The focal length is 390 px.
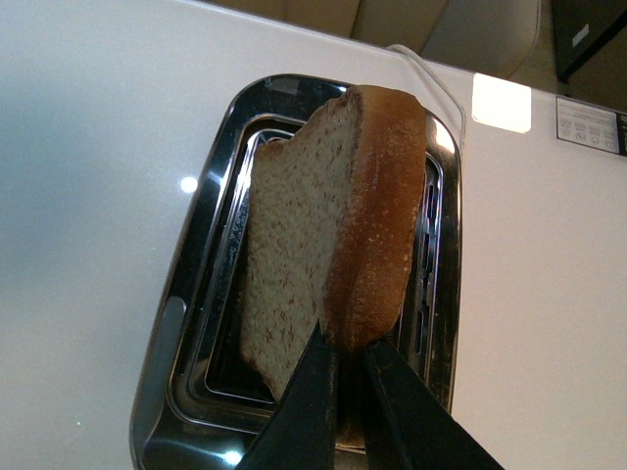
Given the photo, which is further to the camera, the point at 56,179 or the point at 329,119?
the point at 56,179

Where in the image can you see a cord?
(411, 59)

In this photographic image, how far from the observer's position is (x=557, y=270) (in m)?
0.453

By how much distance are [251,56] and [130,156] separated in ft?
0.651

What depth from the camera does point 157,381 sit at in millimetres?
180

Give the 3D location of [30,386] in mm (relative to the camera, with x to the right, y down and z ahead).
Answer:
(-247, 128, 337)

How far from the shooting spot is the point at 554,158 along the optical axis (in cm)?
50.6

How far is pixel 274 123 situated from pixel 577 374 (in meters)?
0.415

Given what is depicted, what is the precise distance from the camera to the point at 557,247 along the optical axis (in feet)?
1.519

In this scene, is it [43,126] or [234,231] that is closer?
[234,231]

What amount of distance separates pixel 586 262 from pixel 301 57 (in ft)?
1.424

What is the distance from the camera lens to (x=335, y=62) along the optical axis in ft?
1.667

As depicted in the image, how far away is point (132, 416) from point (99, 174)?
0.313 metres

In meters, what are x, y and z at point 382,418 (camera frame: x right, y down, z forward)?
(0.012, 0.032, 0.070)

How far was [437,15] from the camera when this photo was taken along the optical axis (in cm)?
61.8

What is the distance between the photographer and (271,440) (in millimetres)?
61

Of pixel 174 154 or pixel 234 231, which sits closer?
pixel 234 231

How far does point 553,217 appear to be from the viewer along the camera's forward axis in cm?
47.6
